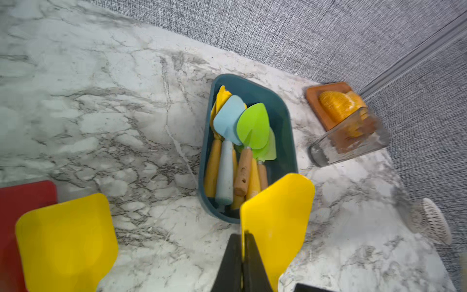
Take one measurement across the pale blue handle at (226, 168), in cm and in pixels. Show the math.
Physical size: about 10.0 cm
Endpoints: (223, 205), (230, 141)
Size in pixels = sqrt((230 - 223)^2 + (205 - 141)^2) = 64 px
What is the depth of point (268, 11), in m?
0.38
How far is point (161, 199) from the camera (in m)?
0.23
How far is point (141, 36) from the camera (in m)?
0.32
